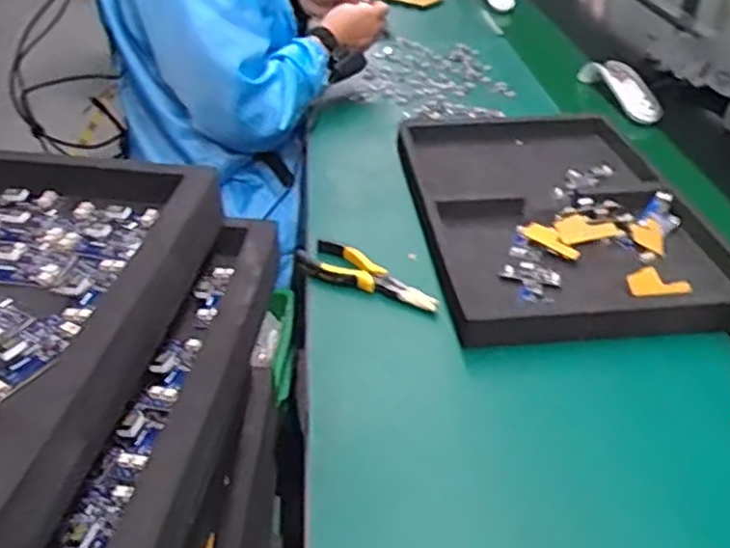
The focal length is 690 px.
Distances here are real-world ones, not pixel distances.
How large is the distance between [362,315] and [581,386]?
0.21 m

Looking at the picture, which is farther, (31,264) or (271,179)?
(271,179)

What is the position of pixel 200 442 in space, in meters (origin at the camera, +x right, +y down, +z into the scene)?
(-0.078, 0.080, 0.327)

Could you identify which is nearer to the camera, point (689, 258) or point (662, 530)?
point (662, 530)

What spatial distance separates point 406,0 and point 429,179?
0.86 m

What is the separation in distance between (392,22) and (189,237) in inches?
45.17

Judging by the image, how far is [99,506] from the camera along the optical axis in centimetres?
31.7

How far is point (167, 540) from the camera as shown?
0.939ft

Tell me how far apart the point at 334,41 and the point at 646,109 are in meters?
0.48

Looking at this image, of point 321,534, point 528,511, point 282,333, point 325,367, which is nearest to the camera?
point 321,534

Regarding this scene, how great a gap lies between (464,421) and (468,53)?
0.86 m

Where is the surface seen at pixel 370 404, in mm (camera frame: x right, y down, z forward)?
(5, 110, 578)

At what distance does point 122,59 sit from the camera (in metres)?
1.02

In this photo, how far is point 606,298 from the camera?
627 millimetres

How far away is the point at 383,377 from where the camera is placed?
598 mm

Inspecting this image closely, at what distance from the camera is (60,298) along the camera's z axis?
0.38m

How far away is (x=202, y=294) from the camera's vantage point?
1.435ft

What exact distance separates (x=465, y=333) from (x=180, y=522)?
1.160 ft

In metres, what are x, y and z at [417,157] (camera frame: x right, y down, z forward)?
(0.067, -0.149, 0.882)

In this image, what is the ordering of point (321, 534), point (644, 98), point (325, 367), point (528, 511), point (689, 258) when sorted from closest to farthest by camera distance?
point (321, 534)
point (528, 511)
point (325, 367)
point (689, 258)
point (644, 98)

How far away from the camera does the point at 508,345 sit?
619mm

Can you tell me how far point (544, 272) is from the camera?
0.68m

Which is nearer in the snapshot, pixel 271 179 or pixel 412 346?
pixel 412 346
